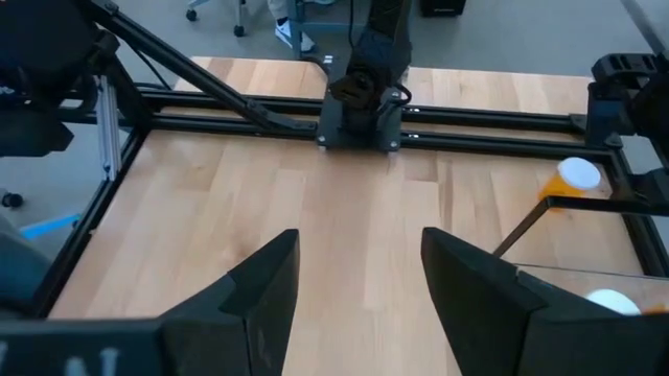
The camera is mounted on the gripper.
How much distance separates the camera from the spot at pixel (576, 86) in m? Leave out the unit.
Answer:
0.584
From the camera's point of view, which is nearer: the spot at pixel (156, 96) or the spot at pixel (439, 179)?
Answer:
spot at pixel (439, 179)
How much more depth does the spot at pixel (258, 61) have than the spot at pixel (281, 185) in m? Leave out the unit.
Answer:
0.158
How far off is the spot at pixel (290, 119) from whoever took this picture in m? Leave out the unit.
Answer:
0.528
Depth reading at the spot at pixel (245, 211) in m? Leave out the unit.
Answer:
0.474
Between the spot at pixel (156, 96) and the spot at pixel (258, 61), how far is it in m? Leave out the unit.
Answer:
0.199
